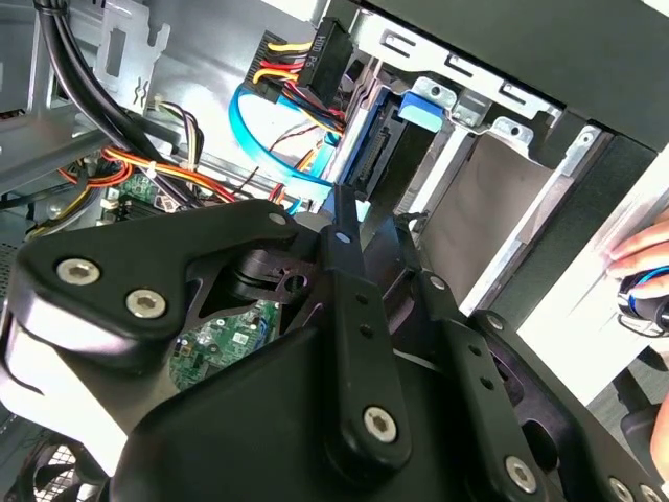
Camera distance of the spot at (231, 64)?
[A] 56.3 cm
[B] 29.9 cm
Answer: B
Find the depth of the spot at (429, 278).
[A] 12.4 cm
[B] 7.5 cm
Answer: A
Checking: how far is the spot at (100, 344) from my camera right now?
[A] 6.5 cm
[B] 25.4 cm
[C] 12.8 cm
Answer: A
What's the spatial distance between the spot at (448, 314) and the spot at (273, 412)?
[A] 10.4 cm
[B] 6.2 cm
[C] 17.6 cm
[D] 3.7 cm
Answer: B
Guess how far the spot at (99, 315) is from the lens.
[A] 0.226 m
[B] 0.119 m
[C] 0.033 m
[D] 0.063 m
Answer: D
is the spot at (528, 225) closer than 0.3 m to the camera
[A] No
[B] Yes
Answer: B
